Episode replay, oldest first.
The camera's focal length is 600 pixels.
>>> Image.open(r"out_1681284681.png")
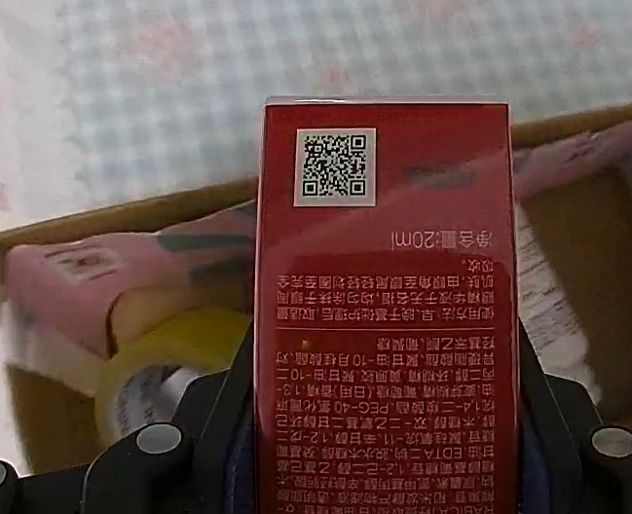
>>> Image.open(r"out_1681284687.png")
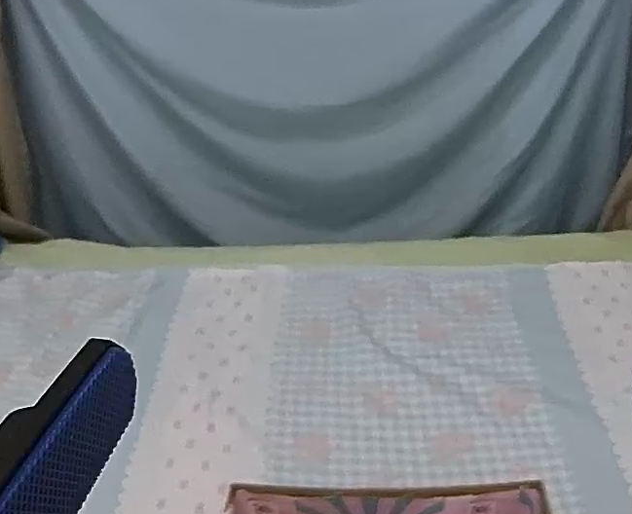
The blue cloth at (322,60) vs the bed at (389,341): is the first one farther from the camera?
Yes
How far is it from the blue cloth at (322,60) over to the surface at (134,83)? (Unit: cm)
Around 36.0 centimeters
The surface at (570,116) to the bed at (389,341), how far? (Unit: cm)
Around 56.9 centimeters
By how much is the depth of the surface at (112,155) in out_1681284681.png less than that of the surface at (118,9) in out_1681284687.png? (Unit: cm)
68.0 centimeters
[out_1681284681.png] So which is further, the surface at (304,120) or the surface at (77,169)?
The surface at (77,169)
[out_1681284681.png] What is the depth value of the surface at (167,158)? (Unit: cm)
Around 30.8 centimeters
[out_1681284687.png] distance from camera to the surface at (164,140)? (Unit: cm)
Around 112.2 centimeters
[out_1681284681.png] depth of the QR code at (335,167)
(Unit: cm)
Around 9.7 centimeters
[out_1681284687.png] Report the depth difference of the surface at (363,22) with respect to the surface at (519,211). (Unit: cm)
Around -18.2 centimeters
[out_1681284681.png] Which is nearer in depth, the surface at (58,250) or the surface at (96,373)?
The surface at (58,250)
